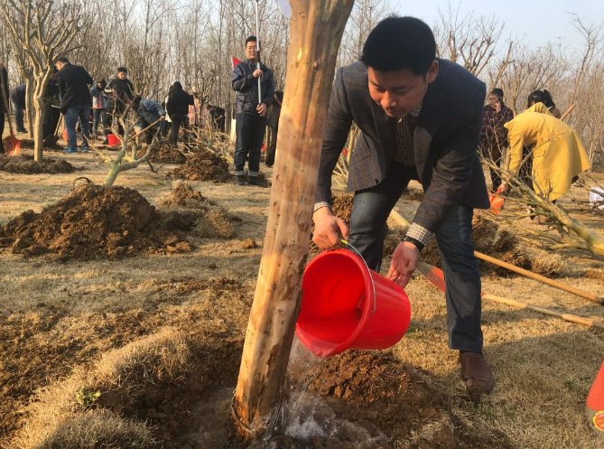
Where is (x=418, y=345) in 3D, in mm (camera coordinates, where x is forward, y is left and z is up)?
(2861, -729, -758)

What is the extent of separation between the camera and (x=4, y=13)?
7426mm

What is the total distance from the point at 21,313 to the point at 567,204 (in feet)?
30.5

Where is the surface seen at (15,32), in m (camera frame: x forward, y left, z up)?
(7.73, 4.84, 3.25)

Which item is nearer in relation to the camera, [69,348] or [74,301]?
[69,348]

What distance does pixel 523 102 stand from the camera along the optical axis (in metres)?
19.5

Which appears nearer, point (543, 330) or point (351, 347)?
point (351, 347)

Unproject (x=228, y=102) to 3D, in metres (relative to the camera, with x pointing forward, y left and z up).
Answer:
(21.09, 3.38, 5.63)

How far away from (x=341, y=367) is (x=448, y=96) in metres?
1.48

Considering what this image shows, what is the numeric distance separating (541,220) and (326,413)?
5.99 metres

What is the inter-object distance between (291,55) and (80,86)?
960 centimetres

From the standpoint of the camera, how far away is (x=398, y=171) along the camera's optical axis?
96.1 inches

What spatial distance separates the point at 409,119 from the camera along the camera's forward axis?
2.08m

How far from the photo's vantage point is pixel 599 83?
17500mm

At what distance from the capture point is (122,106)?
12500 mm

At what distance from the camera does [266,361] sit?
71.5 inches

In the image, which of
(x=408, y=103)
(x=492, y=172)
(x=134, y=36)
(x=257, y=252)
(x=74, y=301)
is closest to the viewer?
(x=408, y=103)

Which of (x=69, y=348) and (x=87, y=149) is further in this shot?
(x=87, y=149)

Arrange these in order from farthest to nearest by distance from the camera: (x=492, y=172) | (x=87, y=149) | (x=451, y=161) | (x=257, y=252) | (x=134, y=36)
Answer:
(x=134, y=36) > (x=87, y=149) > (x=492, y=172) > (x=257, y=252) > (x=451, y=161)

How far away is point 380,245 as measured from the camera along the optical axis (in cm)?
264

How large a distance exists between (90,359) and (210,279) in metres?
1.33

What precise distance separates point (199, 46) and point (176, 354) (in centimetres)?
2620

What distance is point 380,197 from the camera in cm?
249
